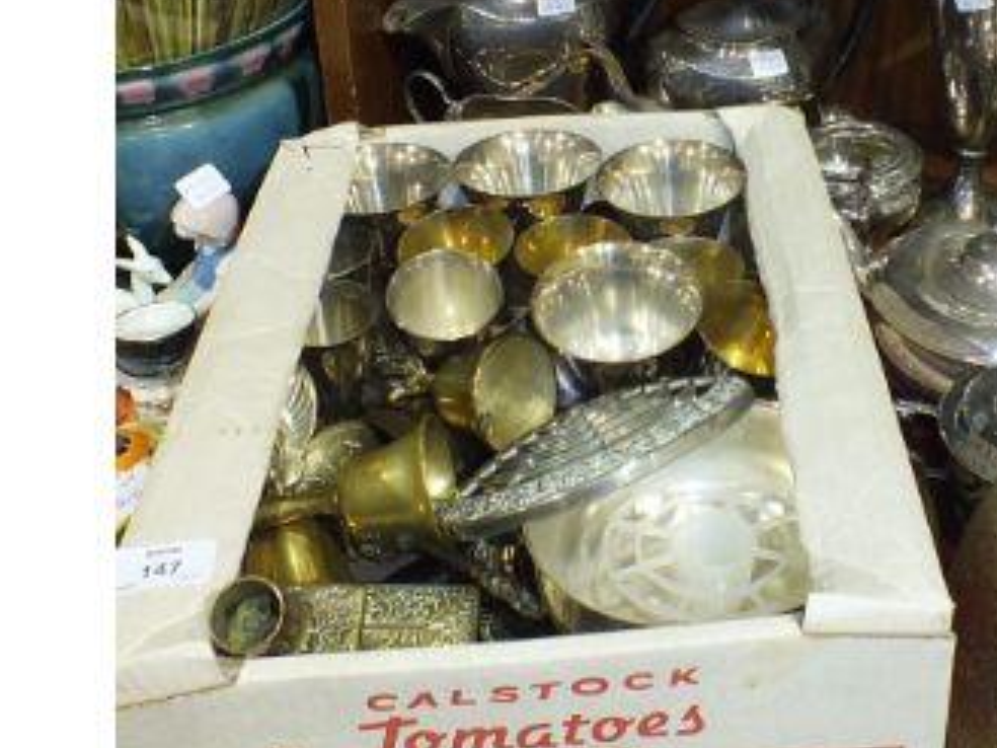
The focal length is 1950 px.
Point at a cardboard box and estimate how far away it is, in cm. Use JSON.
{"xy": [563, 697], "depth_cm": 72.8}
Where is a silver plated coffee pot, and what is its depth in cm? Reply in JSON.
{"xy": [542, 4], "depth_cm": 116.5}
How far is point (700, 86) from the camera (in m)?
1.186
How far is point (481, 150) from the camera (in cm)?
101.1
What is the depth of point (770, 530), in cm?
84.9
